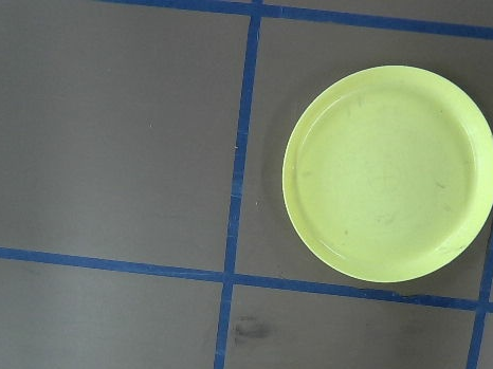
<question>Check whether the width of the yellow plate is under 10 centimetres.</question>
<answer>No.</answer>
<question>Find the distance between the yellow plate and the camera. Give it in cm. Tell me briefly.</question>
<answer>About 43.6 centimetres.</answer>
